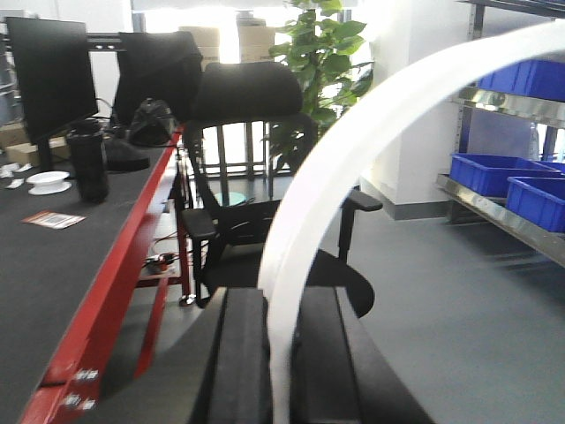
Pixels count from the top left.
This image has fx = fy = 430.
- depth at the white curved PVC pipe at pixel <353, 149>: 0.092 m
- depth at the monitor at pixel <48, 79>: 1.388 m
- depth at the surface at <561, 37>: 0.091 m
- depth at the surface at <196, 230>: 1.382 m
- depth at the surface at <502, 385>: 1.578 m
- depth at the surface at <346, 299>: 0.099 m
